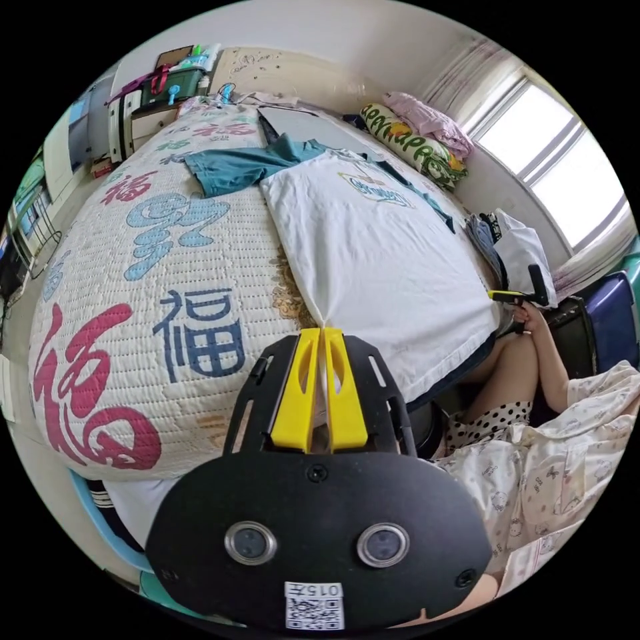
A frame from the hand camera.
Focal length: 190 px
**Question:** Need the closer of the spot at pixel [424, 249] and the spot at pixel [485, 287] to the camera.
**Answer:** spot at pixel [424, 249]

**Question:** How far away from the viewer does the spot at pixel [405, 327] sit (centimeters)? Round it. Leave out the unit.
**Answer:** 36

**Question:** Estimate the real-world distance between the spot at pixel [205, 412] and the spot at pixel [405, 327]. Measure in centimeters. Round it. Leave out the unit.
**Answer:** 38

**Question:** Estimate the distance between the camera and the spot at pixel [325, 317]. Measure in centimeters. Round it. Leave out the unit.
**Answer:** 30

**Question:** So which is further, the spot at pixel [425, 262] or the spot at pixel [205, 412]?
**Answer:** spot at pixel [425, 262]

**Question:** What distance is there between the spot at pixel [425, 262] and the spot at pixel [424, 249] (centimeters)? Round it. Leave out the unit.
**Answer:** 7

**Question:** What is the direct line distance between the spot at pixel [453, 293] and the spot at pixel [325, 317] (centimeters)? Round it. Leave out the unit.
**Answer:** 46

